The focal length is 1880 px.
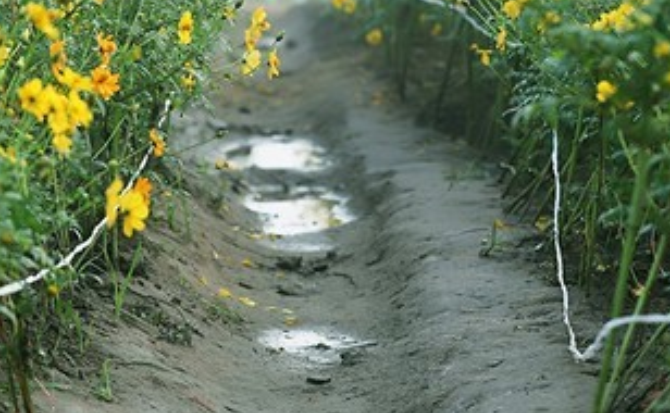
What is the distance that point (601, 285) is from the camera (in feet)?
22.8

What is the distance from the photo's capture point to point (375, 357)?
693 cm

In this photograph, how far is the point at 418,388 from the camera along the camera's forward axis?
637cm

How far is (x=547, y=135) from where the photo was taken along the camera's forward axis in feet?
26.1

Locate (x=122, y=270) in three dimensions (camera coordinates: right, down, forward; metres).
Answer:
(-0.78, 0.24, 6.94)

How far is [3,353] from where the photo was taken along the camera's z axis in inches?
202

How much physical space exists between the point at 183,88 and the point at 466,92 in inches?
203

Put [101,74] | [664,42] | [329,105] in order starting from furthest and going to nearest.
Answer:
[329,105], [101,74], [664,42]

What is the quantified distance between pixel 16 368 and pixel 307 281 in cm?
365

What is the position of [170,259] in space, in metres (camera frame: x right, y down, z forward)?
(-0.64, 0.21, 7.37)

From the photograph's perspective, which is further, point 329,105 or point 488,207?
point 329,105

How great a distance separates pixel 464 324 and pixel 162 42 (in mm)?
1528

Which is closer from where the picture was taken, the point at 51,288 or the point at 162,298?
the point at 51,288

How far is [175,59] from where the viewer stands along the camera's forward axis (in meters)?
6.45

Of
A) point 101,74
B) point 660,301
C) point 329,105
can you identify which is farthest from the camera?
point 329,105

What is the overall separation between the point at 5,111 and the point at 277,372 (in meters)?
2.41

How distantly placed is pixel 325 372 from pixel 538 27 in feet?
6.82

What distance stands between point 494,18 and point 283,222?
2.77 m

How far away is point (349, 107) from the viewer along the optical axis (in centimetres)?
1285

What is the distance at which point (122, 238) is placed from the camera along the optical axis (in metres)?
7.14

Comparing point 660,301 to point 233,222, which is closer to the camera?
point 660,301

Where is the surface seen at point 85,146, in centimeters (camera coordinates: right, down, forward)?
(-70, -17, 528)

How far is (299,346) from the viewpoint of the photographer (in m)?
7.18
